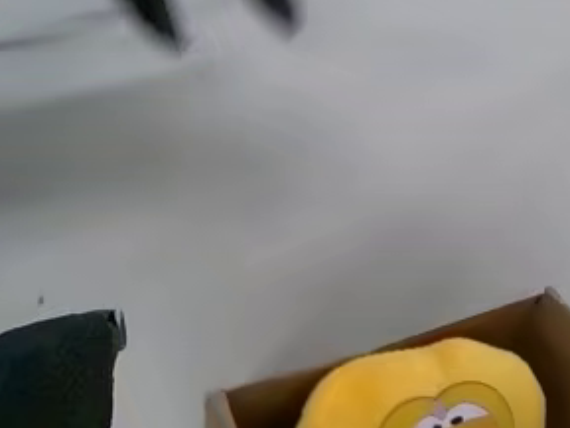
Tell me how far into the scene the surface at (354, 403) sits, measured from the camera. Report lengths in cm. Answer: 23.4 centimeters
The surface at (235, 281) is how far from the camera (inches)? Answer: 14.6 inches
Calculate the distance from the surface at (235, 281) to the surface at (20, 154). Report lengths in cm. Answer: 13.7 centimeters
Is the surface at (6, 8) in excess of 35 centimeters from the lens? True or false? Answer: True
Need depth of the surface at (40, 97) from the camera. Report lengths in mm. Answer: 454 millimeters
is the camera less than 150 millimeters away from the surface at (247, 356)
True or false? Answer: False
